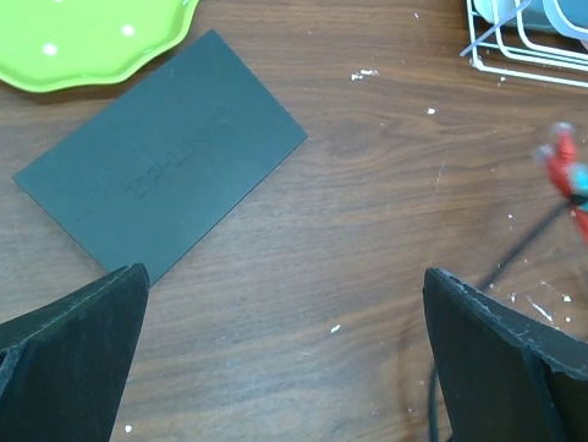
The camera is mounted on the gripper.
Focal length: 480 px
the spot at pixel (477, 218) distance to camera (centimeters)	41.2
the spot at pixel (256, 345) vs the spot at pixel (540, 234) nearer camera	spot at pixel (256, 345)
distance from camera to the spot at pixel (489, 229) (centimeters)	41.5
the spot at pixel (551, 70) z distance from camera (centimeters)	46.9
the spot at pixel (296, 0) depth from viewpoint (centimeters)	37.6
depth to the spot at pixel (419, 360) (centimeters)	37.5
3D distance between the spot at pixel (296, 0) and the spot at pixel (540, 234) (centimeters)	30.4
